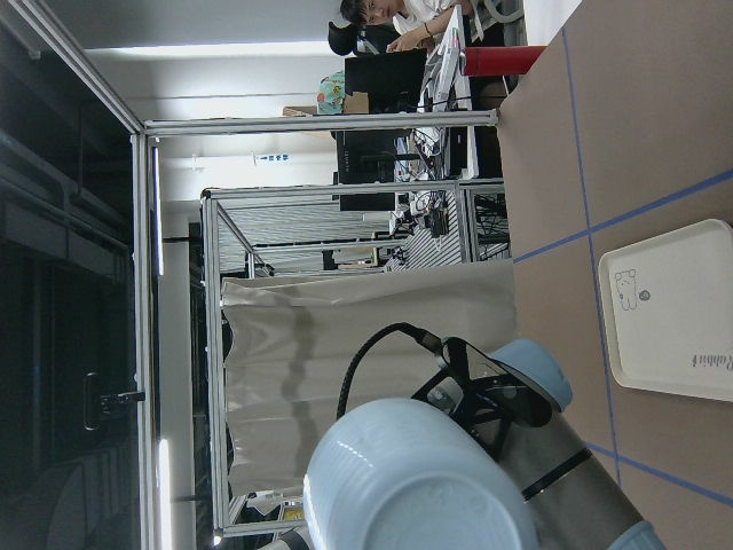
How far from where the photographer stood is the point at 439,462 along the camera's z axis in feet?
0.871

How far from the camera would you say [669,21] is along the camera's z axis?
0.712 meters

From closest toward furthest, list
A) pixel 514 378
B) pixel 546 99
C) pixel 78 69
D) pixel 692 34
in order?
pixel 514 378 < pixel 692 34 < pixel 78 69 < pixel 546 99

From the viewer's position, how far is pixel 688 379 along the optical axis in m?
0.717

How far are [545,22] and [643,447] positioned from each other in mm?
1003

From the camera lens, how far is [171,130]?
130.9 centimetres

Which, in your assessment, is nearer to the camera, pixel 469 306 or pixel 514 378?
pixel 514 378

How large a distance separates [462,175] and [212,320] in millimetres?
1098

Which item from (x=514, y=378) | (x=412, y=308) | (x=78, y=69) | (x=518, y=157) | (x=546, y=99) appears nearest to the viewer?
(x=514, y=378)

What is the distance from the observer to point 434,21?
231.0cm

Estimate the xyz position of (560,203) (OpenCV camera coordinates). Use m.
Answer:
(0.389, -0.141, 1.069)

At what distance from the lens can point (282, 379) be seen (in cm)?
186.1

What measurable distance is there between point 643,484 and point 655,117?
56.8 centimetres

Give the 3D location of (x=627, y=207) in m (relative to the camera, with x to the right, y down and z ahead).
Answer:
(0.413, -0.104, 0.843)

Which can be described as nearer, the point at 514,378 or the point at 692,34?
the point at 514,378

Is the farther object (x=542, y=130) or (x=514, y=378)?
(x=542, y=130)

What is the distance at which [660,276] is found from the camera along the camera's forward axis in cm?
76.5

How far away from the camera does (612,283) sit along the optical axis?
895mm

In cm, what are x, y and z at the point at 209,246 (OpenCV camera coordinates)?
(-58.9, -9.8, 196.4)

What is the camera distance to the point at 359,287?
189.1 centimetres

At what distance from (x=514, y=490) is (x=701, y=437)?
57.6 cm

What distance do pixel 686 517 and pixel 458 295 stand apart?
1.204 meters

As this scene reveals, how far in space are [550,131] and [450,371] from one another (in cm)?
83.4
